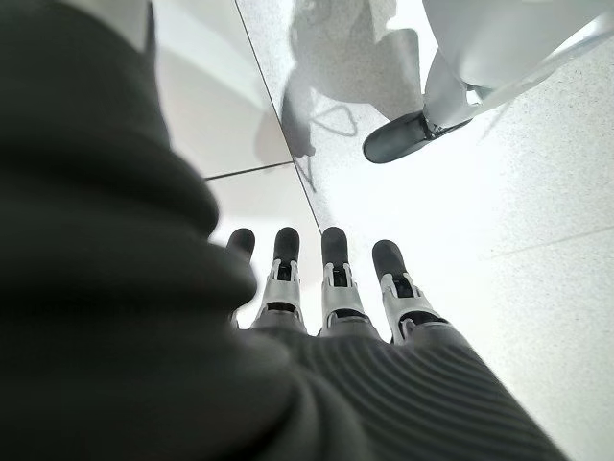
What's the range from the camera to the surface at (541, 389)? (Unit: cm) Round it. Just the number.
56

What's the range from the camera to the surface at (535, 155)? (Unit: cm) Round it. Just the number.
48

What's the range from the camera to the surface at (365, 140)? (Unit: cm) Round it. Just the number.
54

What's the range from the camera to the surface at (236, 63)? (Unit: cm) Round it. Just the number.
41

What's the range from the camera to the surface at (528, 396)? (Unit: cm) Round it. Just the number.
58

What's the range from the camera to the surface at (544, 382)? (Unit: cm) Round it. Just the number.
56

